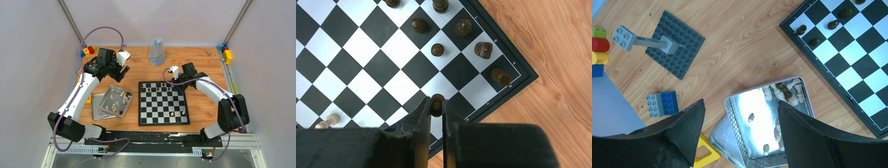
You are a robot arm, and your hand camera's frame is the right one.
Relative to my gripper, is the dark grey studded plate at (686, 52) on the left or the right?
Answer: left
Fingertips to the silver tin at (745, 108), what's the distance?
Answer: approx. 9.0 inches
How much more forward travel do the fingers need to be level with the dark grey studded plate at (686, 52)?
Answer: approx. 8.7 inches
